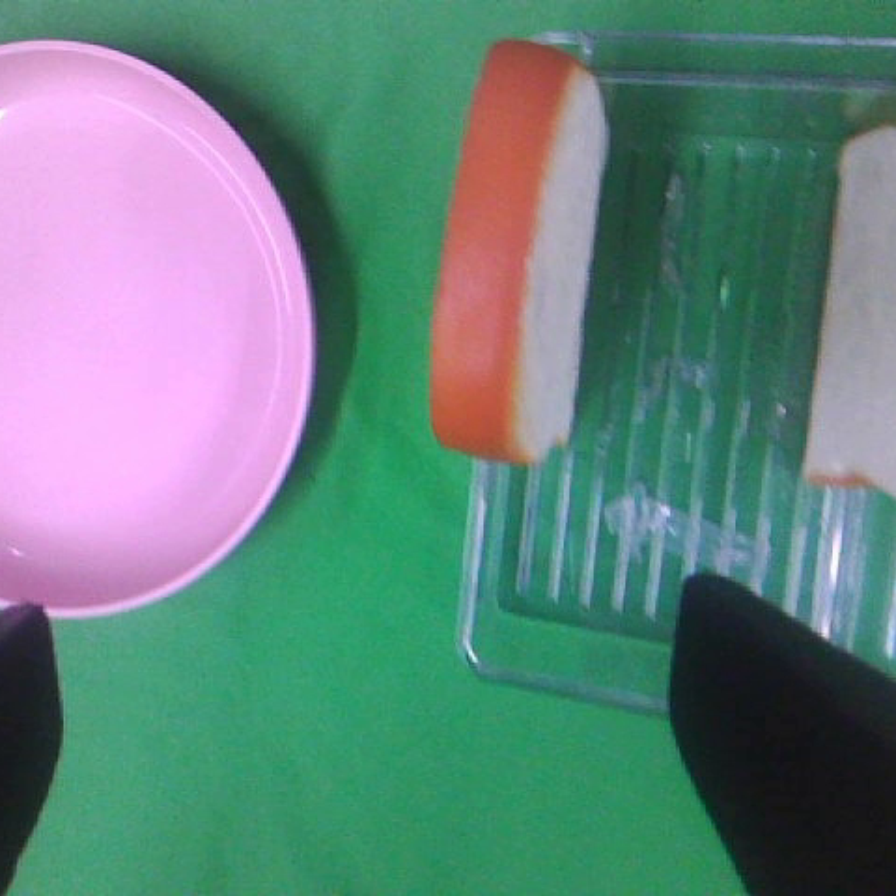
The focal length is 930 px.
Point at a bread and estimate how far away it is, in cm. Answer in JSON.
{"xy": [510, 294], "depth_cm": 21.8}
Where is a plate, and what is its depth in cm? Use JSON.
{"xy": [58, 327], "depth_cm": 37.4}
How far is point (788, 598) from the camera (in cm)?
32.6
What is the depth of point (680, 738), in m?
0.120
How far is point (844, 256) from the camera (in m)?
0.288
